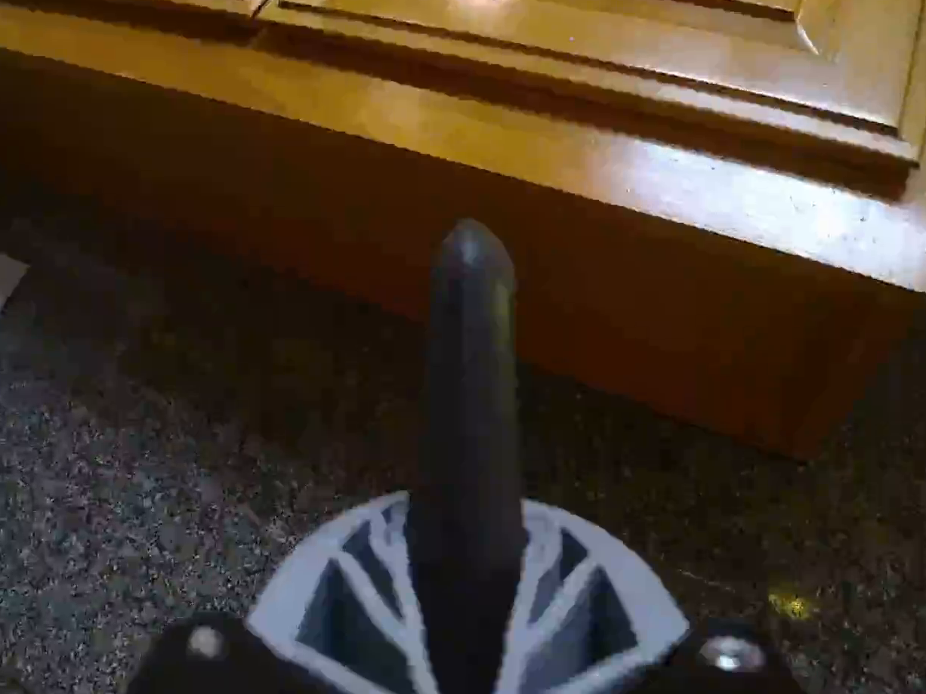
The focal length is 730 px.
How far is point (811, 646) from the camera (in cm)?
50.4
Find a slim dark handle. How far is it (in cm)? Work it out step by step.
Pixel: (467, 523)
Edges: (408, 513), (521, 513)
Span in pixels = 521 - 408 = 113 px
Real span ≈ 1.6 cm
Distance = focal length · real span / span in pixels = 730 · 1.6 / 113 = 10.3 cm
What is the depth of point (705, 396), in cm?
54.5
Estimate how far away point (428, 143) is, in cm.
42.7
